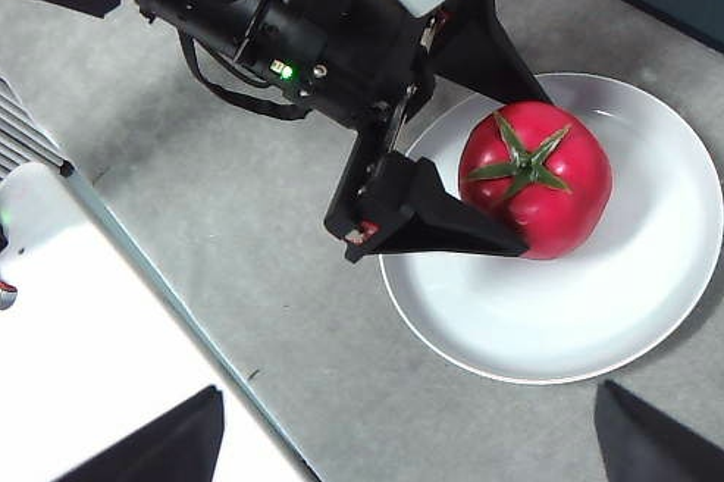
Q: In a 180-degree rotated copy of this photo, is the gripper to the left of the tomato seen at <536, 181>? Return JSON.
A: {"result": "no"}
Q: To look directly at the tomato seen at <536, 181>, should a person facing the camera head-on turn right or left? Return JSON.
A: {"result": "left"}
